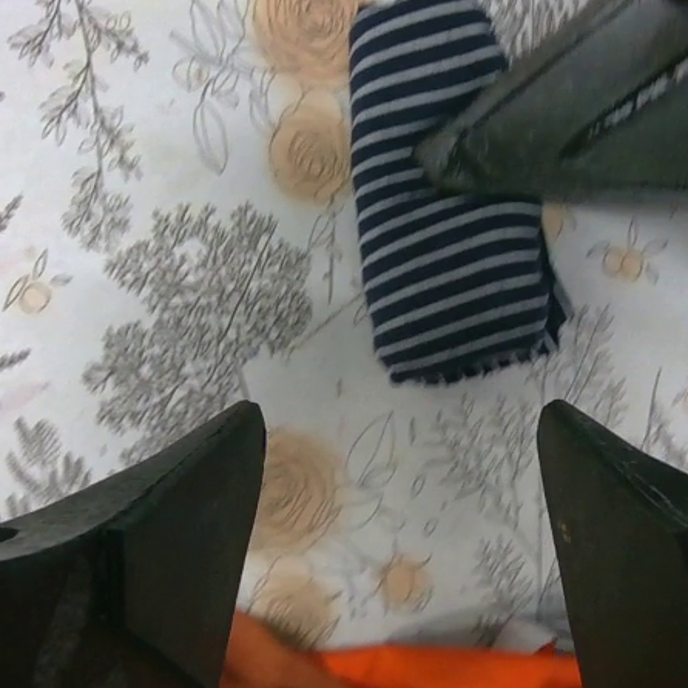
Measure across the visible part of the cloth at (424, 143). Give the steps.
Actual size ≈ 10.6 cm
Edges: (389, 3), (482, 372)
Apparent size = √((482 - 389)² + (372 - 3)²) = 381 px
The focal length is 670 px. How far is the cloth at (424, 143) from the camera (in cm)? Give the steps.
Depth = focal length · actual size / apparent size = 670 · 10.6 / 381 = 18.6 cm
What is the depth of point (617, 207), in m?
0.24
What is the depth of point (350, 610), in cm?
22.0
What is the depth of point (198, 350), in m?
0.20
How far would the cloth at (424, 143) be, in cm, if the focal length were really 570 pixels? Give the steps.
Depth = focal length · actual size / apparent size = 570 · 10.6 / 381 = 15.9 cm
